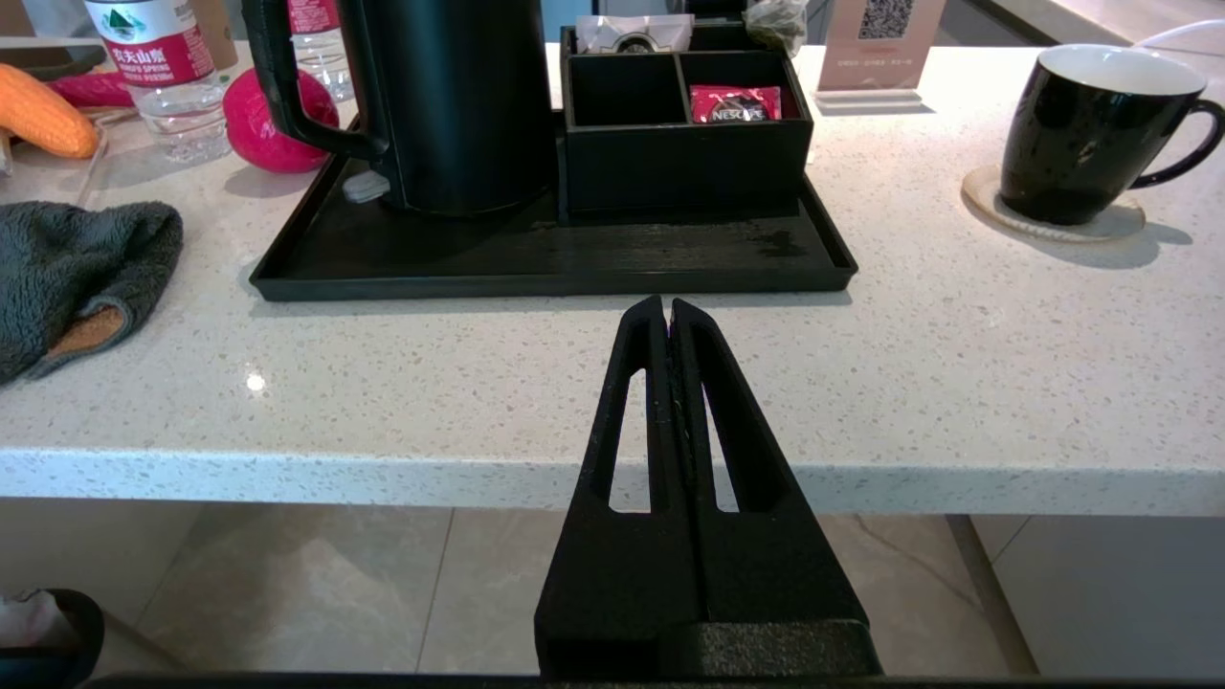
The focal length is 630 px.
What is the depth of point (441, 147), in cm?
39.9
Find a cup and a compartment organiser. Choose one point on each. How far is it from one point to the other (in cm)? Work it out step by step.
Cup: pixel (1085, 134), depth ≈ 38.2 cm
Compartment organiser: pixel (684, 144), depth ≈ 40.8 cm
Gap across the image ≈ 24.6 cm
Depth gap = 40.8 - 38.2 = 2.6 cm
Total distance = √(gap across the image² + depth gap²) = √(24.6² + 2.6²) = 24.7 cm
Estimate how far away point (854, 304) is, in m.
0.36
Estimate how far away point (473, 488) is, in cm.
30.2
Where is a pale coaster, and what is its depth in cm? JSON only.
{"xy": [1118, 226], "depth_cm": 40.9}
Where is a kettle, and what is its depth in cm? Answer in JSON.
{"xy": [451, 97], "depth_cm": 38.0}
